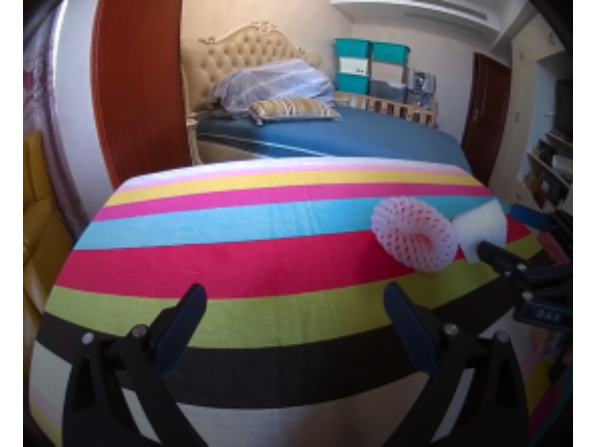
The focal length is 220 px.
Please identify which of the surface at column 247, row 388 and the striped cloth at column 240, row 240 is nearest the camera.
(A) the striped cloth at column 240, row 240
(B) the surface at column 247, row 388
(B)
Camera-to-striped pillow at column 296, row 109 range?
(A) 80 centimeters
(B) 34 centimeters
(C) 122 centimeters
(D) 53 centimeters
(C)
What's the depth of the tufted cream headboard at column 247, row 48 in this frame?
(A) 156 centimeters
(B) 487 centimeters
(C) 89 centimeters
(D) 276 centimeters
(A)
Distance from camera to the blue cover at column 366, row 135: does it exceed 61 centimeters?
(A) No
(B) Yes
(B)
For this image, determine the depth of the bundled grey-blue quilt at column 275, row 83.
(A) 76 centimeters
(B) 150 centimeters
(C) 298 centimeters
(B)
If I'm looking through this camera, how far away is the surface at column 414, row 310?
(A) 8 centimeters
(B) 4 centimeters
(A)
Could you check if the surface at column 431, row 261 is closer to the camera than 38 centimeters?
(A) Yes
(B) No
(A)
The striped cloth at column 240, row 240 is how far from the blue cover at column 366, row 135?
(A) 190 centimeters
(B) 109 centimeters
(B)
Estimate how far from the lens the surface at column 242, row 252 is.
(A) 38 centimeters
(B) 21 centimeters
(B)
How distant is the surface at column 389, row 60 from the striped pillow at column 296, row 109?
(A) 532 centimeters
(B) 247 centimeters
(B)
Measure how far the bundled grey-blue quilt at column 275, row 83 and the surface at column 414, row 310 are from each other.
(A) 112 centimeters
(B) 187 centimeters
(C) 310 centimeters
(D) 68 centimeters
(B)
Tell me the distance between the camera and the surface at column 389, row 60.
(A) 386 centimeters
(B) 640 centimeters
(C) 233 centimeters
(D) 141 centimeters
(C)
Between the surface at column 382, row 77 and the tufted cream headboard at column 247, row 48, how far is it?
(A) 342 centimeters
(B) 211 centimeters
(B)
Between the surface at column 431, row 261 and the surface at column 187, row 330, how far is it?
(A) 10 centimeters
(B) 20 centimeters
(B)
